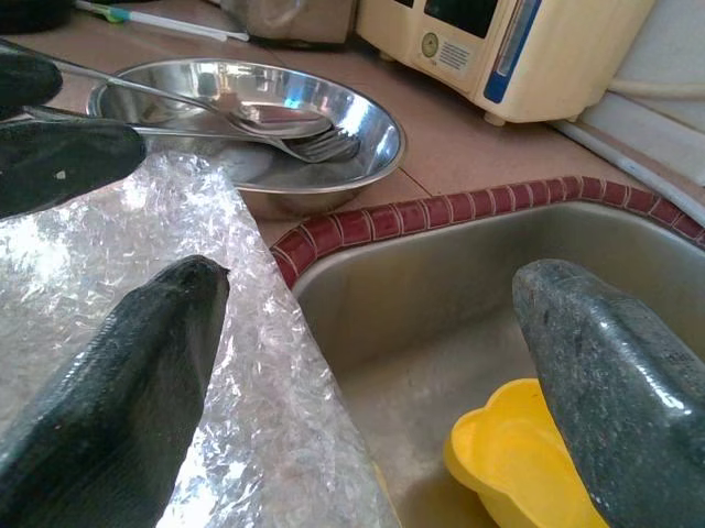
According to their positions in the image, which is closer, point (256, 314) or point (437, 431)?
point (256, 314)

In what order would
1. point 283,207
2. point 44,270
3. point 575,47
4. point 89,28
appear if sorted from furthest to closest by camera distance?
1. point 89,28
2. point 575,47
3. point 283,207
4. point 44,270

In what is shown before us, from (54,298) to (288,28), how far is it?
0.359 m

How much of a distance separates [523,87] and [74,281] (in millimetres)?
307

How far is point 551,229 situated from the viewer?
1.064 feet

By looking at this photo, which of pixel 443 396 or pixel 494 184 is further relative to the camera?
pixel 443 396

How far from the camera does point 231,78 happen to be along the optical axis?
0.927 ft

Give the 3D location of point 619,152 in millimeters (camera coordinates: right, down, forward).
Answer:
(221, -86, 357)

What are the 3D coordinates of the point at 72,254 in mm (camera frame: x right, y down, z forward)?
(-89, -1, 139)

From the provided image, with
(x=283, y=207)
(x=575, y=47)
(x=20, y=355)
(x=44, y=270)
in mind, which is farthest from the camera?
(x=575, y=47)

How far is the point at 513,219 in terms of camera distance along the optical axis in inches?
11.61

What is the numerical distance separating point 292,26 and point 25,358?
1.248 feet

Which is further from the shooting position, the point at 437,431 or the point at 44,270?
the point at 437,431

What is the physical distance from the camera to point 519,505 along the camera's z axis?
0.245 meters

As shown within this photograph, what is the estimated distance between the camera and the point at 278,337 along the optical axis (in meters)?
0.117

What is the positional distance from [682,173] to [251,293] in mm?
407

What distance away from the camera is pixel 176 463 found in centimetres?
7.0

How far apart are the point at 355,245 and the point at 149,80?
15.6 centimetres

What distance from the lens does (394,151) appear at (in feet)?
0.788

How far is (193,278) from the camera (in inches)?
3.22

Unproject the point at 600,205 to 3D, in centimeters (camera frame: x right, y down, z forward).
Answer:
(18.9, -3.9, 32.9)

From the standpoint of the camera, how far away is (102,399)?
0.177 ft

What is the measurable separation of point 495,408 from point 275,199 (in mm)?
215
